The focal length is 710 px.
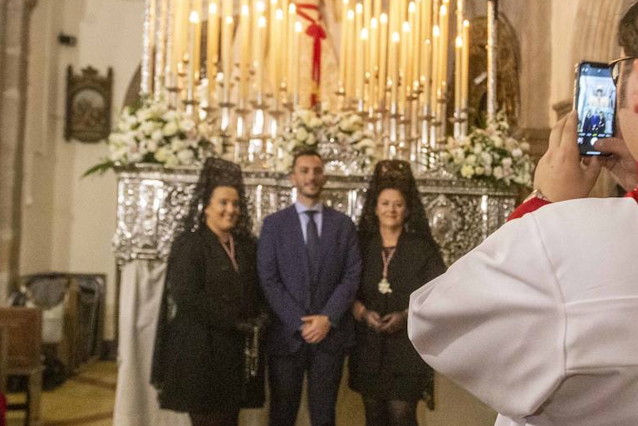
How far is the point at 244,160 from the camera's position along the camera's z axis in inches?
194

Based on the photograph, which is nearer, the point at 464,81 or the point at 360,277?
the point at 360,277

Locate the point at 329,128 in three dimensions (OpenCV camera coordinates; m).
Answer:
(0.07, -0.54, 4.57)

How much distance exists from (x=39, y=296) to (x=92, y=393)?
5.24 feet

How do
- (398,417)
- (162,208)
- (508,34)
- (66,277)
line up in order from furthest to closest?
(66,277), (508,34), (162,208), (398,417)

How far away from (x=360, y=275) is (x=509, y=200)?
133cm

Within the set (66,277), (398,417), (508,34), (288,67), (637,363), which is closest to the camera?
(637,363)

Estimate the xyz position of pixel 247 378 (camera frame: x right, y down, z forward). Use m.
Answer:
(-0.36, 0.86, 3.75)

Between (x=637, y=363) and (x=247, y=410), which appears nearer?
(x=637, y=363)

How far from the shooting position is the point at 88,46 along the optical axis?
371 inches

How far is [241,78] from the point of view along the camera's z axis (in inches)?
192

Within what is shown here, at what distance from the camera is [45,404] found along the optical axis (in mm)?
6562

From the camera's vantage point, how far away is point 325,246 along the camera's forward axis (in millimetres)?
3840

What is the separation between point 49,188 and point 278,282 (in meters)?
6.23

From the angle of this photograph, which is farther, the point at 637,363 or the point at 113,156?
the point at 113,156

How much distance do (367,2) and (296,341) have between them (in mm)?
2547

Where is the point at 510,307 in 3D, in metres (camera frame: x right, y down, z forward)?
(0.25, 0.12, 0.91)

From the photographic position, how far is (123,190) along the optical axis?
438 cm

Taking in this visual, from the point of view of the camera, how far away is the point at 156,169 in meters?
4.39

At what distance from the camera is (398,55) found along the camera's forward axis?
17.7ft

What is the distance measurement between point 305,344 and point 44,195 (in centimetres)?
627

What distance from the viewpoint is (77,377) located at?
7875 millimetres

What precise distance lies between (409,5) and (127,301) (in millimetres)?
2872
